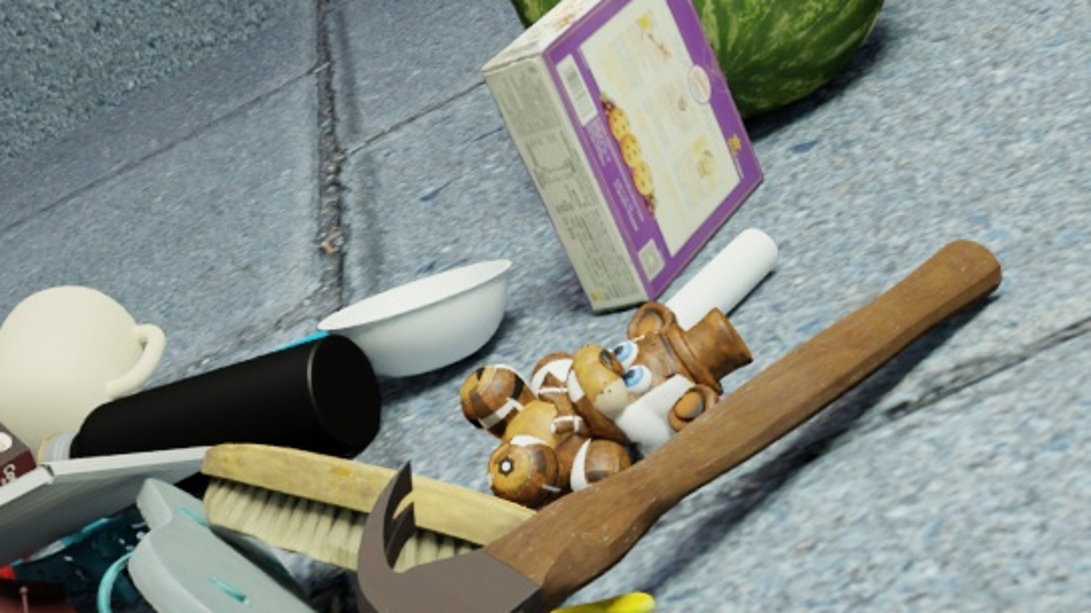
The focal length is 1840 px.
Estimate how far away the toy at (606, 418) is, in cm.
76.6
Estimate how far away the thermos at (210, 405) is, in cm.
101.6
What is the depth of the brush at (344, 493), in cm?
75.2
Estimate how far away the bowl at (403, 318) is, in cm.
100.3
